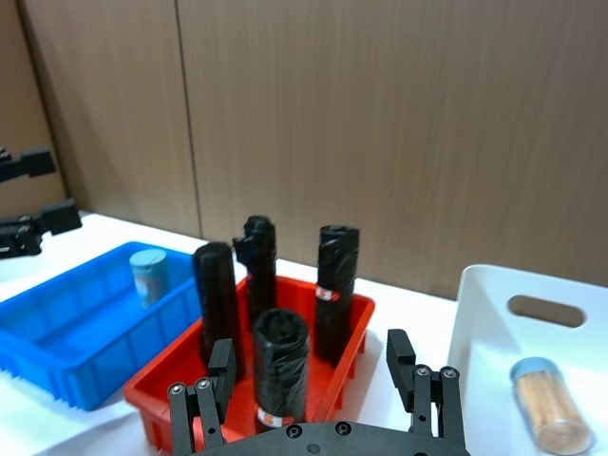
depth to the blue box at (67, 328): 50.8 cm
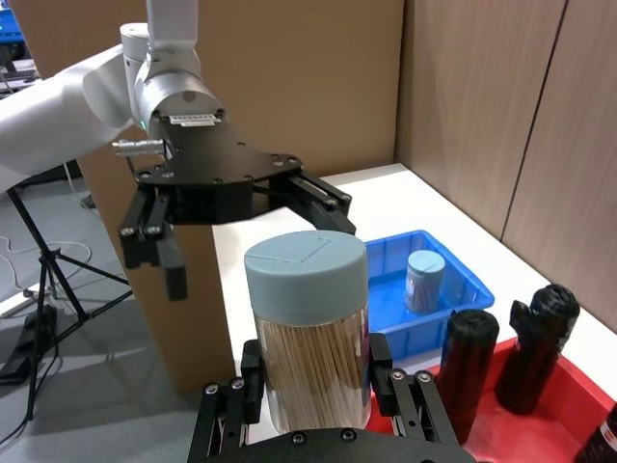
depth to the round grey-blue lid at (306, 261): 13.6 cm
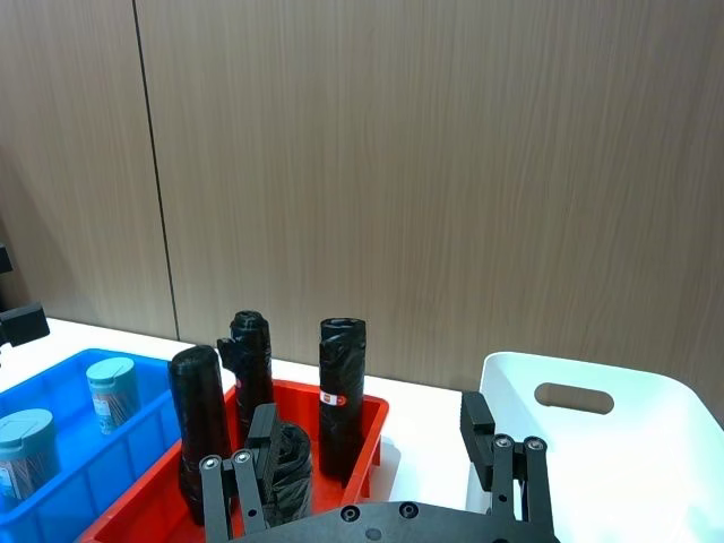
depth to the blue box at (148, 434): 46.2 cm
